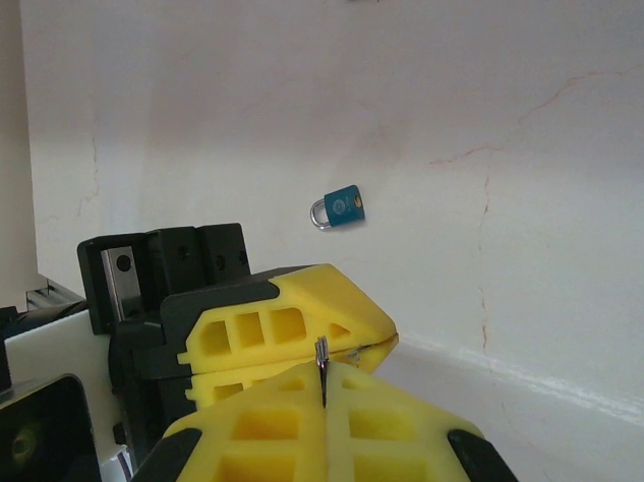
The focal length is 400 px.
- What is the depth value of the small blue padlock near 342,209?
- I'd estimate 0.278 m.
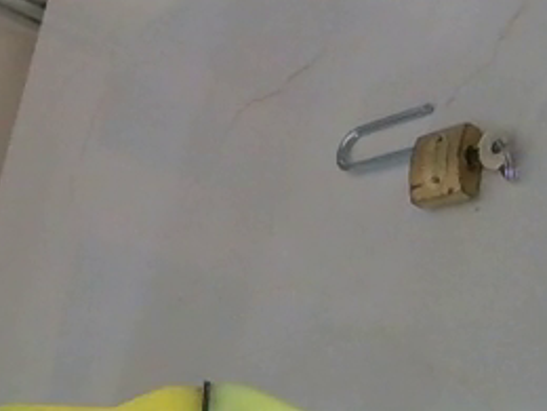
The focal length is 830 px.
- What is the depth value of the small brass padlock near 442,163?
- I'd estimate 0.328 m.
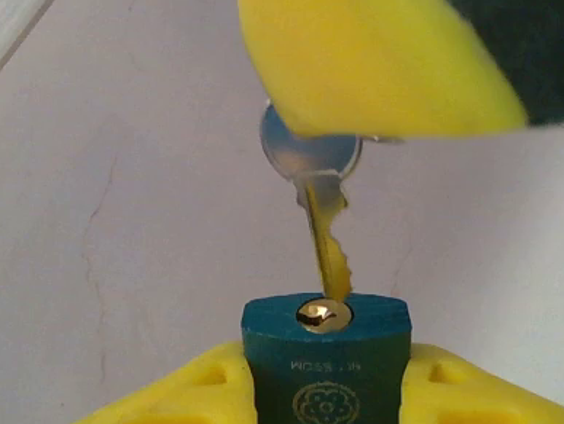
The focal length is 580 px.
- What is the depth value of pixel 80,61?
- I'd estimate 0.463 m.
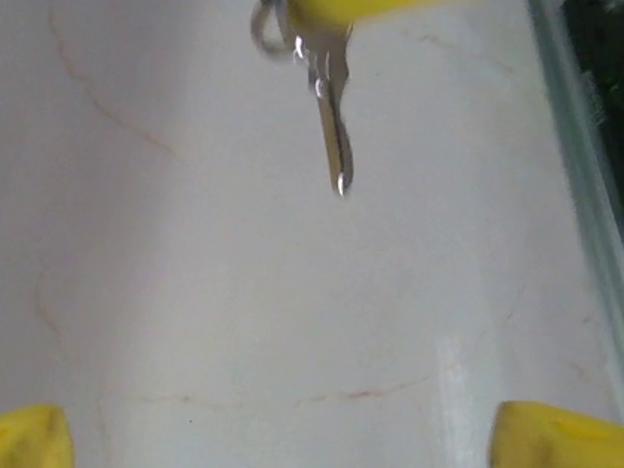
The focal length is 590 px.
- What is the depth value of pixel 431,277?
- I'd estimate 0.295 m.
